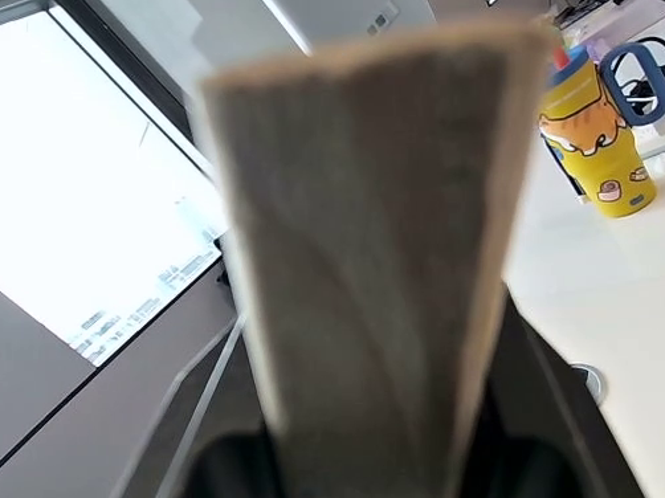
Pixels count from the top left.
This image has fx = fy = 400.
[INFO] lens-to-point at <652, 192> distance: 45.6 centimetres
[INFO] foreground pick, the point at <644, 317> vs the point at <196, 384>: the point at <196, 384>
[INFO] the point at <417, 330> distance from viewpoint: 5.5 centimetres
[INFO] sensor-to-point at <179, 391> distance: 6.5 centimetres
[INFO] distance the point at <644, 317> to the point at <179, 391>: 42.8 centimetres
